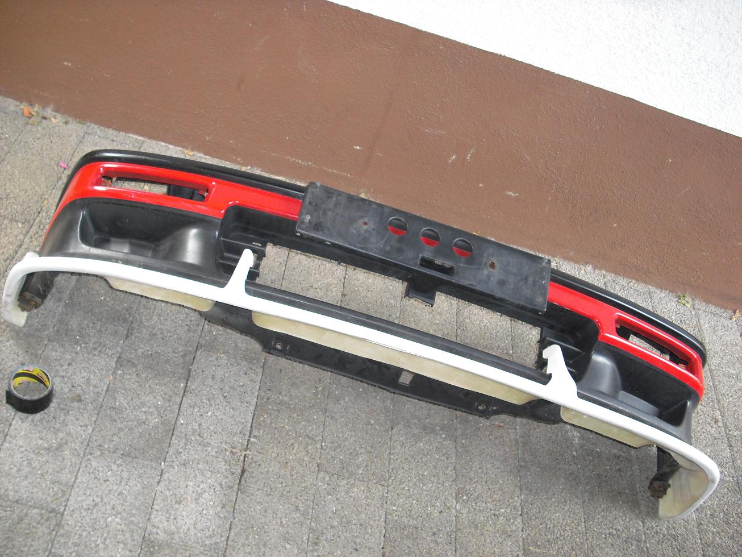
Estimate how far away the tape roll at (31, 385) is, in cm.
168.1
